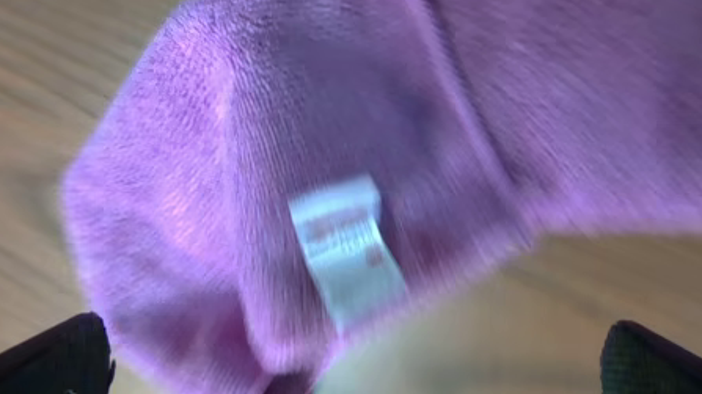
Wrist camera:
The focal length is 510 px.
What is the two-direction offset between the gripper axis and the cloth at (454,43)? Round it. Move the gripper 0.03 meters to the right and 0.04 meters up.
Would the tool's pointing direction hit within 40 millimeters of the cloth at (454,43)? no
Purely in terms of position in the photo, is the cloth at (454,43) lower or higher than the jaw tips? In the photo, the cloth at (454,43) appears higher than the jaw tips.
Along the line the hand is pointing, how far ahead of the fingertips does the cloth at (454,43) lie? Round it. About 0.09 meters, forward only.
